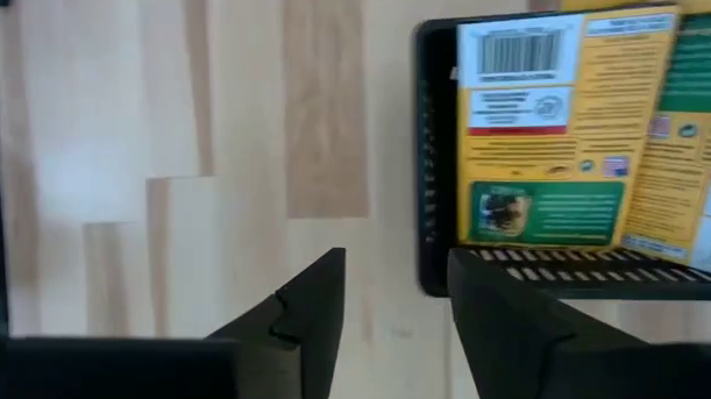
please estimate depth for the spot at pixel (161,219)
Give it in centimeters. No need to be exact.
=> Approximately 23 cm
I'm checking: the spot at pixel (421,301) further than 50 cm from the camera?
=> No
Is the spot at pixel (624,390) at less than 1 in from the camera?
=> No
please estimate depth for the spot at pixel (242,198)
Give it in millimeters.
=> Approximately 223 mm
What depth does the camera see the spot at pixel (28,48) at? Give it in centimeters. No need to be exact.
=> Approximately 24 cm
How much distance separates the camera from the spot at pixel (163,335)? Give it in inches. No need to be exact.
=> Approximately 9 in
